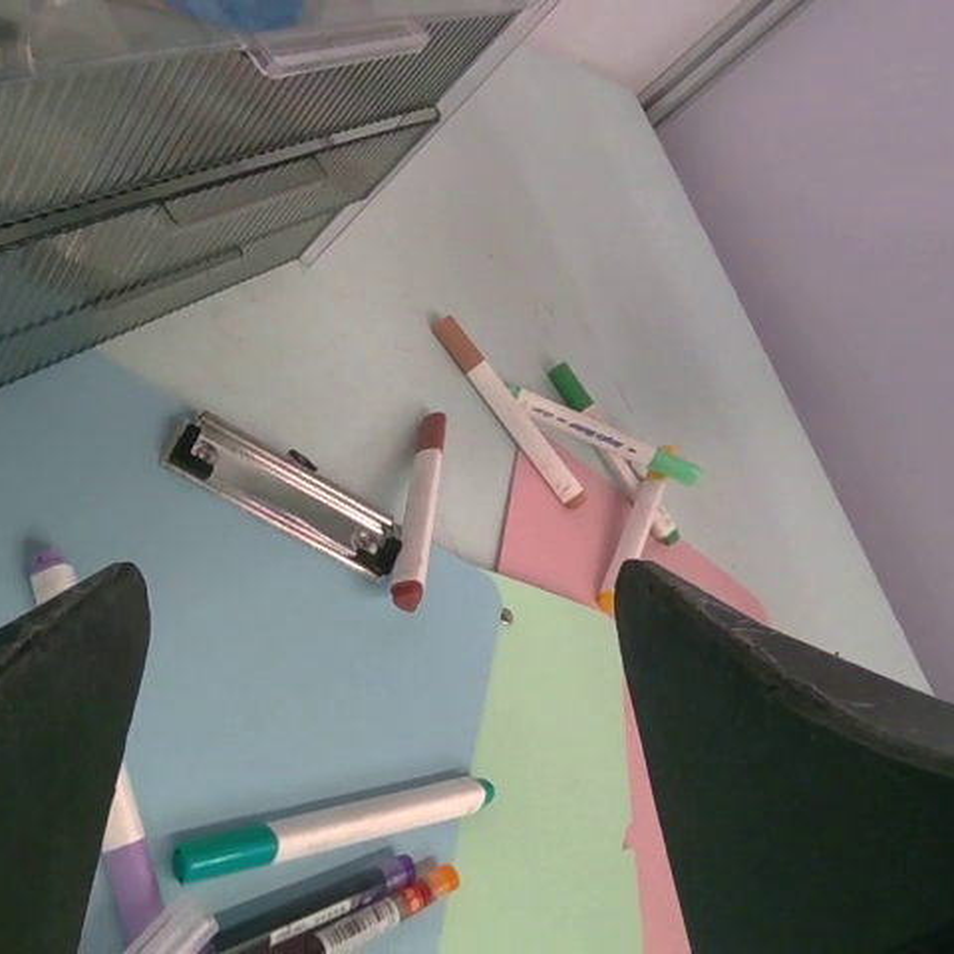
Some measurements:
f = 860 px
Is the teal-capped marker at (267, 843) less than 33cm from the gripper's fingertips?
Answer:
Yep
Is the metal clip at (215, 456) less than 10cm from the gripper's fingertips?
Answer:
Nope
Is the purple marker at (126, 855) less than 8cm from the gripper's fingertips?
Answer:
Nope
